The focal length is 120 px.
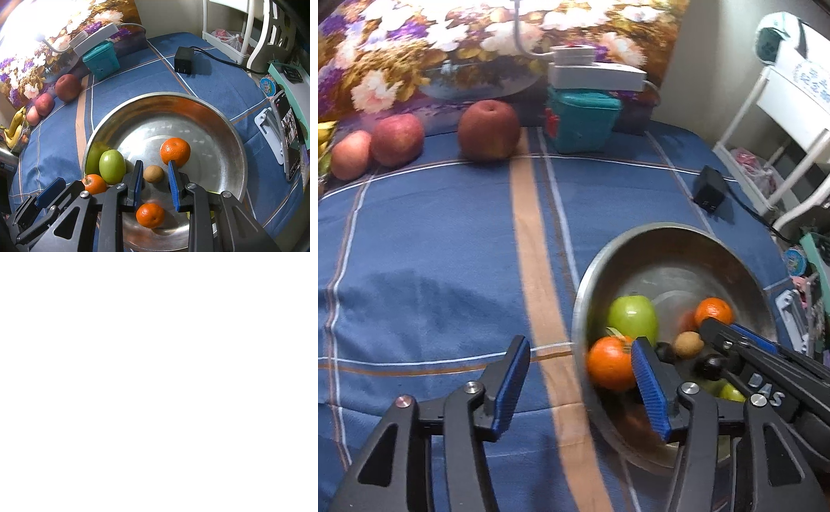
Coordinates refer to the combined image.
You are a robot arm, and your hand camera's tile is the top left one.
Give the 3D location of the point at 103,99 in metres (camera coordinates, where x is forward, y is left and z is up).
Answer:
(0.237, 0.112, 0.074)

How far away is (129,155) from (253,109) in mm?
258

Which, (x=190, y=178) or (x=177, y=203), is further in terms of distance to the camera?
(x=190, y=178)

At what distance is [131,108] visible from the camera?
0.187 meters

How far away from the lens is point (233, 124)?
174 millimetres

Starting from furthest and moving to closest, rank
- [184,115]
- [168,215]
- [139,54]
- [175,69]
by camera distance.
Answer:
[139,54]
[175,69]
[184,115]
[168,215]

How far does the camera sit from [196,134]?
0.178m

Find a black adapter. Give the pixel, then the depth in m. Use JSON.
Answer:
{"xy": [183, 60], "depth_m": 0.203}

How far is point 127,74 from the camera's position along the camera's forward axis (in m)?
0.262

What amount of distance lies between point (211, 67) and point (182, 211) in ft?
0.984

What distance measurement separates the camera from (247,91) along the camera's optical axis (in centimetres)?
19.5

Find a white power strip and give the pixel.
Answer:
[92,38]

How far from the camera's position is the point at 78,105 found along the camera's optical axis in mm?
248

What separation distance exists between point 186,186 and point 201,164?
0.313 feet

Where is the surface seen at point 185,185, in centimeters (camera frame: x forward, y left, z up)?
(8.0, -2.3, -3.8)

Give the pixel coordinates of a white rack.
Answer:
(245, 35)

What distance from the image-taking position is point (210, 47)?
27.5 centimetres

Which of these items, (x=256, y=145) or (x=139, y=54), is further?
(x=139, y=54)

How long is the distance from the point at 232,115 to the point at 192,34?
38.4 cm

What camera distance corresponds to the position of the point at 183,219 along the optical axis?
0.133 metres
